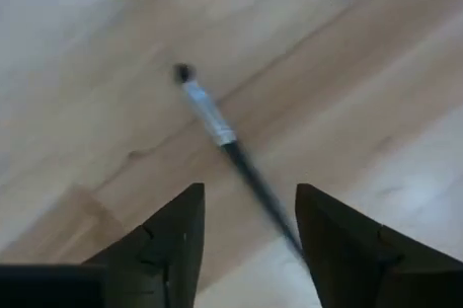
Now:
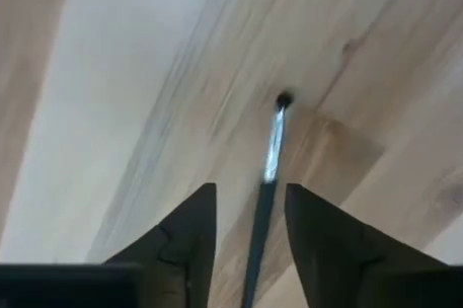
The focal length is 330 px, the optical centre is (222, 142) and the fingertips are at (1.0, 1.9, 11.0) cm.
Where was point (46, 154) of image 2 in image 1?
out of view
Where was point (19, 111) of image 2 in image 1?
out of view
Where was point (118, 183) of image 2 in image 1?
out of view
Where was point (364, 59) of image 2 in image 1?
[149, 165]
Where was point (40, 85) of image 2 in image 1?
out of view
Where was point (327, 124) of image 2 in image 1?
[98, 209]
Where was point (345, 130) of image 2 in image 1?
[111, 218]
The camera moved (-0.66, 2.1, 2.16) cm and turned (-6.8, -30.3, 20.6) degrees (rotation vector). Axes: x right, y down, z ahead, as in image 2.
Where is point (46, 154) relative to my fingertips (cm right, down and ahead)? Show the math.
Same point in image 1: out of view, so can't triangulate
Depth by eye ≈ 14.1 cm
Right of the camera = (x - centre x) · depth / focal length = (46 - 222) · 14.1 / 330 = -7.5 cm
Down from the camera = (y - centre y) · depth / focal length = (154 - 142) · 14.1 / 330 = 0.5 cm
From the fingertips = (right, down, depth) - fingertips = (-7.5, 0.5, 14.1) - (1.0, 1.9, 11.0) = (-8.5, -1.4, 3.1) cm
Between the fingers? no
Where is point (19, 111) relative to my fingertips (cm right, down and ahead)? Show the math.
Same point in image 1: out of view, so can't triangulate
Depth by eye ≈ 13.4 cm
Right of the camera ≈ -8.4 cm
Down from the camera ≈ -1.3 cm
From the fingertips = (right, down, depth) - fingertips = (-8.4, -1.3, 13.4) - (1.0, 1.9, 11.0) = (-9.4, -3.2, 2.4) cm
Between the fingers? no
